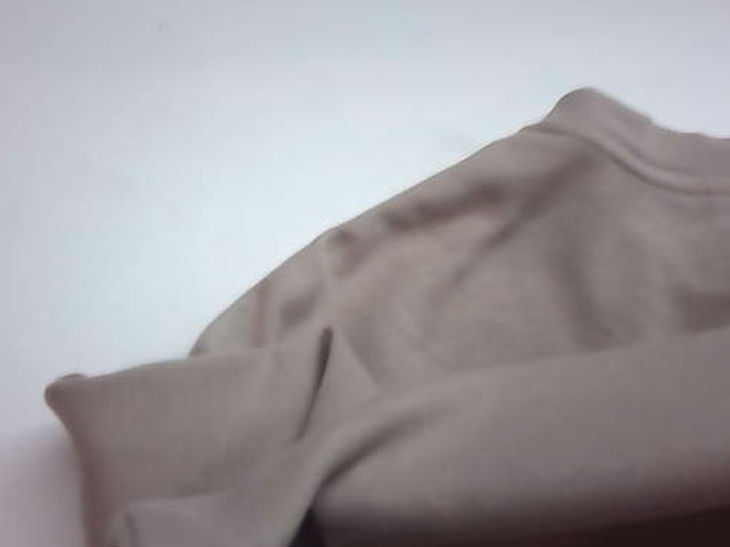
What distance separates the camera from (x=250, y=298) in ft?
0.631

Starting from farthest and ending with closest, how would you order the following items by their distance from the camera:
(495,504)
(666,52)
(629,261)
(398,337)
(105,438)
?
(666,52)
(629,261)
(398,337)
(495,504)
(105,438)

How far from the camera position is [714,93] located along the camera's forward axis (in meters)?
0.270

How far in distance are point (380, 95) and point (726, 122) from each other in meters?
0.139

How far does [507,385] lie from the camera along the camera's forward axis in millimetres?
193

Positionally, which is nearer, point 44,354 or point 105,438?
point 105,438

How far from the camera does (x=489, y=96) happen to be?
246 millimetres

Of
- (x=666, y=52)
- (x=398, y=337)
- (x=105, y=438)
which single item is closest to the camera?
(x=105, y=438)

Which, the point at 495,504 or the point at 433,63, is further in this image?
the point at 433,63

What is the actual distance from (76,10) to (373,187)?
4.81 inches

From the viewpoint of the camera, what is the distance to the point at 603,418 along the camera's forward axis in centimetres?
19.6

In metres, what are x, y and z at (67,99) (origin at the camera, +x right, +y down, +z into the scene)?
(-0.098, -0.057, 0.213)

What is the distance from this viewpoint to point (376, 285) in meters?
0.202

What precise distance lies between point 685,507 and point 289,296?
0.424 feet

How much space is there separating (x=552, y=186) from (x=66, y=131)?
16.2cm

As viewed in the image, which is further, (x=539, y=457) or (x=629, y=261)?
(x=629, y=261)

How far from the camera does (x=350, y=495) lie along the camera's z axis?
159mm

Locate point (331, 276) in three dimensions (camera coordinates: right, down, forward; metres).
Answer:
(-0.010, 0.001, 0.199)

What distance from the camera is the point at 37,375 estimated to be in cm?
17.9

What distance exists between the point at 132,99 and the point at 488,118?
0.125 metres

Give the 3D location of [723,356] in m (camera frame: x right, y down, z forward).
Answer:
(0.113, 0.026, 0.215)

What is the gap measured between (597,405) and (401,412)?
0.063 metres

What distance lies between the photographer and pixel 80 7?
228 millimetres
